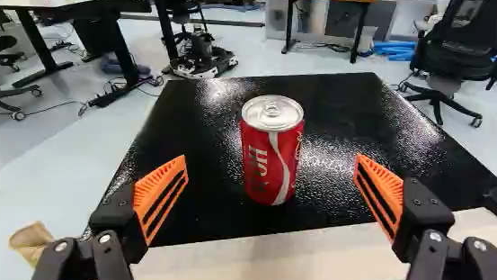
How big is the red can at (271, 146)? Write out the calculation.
Physical size ≈ 11.2 cm
Edge pixels: (271, 95), (271, 204)
Apparent size = 204 - 95 = 109 px
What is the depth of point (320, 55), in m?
2.82
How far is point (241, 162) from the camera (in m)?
0.28
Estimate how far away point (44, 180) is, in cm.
118.5
